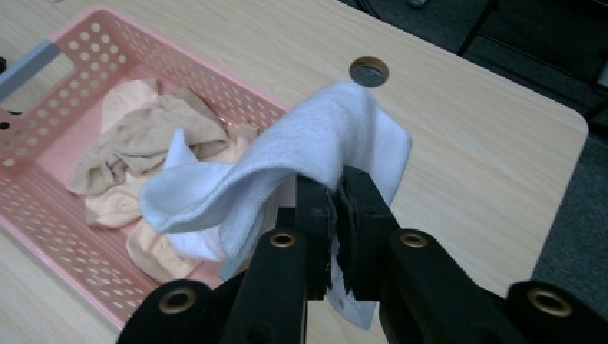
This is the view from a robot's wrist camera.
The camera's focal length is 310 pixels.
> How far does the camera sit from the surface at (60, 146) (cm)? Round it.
Approximately 36cm.
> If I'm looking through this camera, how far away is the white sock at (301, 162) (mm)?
That's 99mm.
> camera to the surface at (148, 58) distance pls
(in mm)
The surface at (148, 58) sits about 365mm away.
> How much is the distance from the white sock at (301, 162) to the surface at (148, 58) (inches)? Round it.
Estimated: 14in.
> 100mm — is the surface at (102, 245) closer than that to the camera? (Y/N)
N
